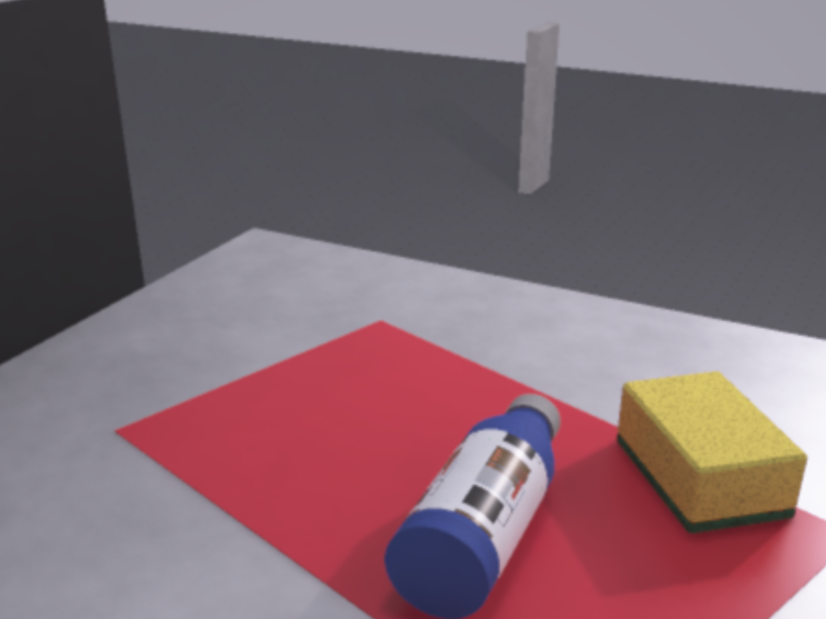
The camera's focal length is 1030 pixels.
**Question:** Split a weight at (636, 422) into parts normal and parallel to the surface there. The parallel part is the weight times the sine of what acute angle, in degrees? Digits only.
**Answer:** 90

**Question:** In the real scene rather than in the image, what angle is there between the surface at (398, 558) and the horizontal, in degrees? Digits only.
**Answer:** 90

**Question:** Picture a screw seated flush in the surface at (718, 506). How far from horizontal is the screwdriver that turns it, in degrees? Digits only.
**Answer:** 0

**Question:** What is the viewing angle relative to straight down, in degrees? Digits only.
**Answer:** 65

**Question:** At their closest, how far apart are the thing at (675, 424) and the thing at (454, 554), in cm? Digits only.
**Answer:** 4.0

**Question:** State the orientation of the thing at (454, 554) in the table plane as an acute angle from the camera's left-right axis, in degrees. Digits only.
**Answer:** 67

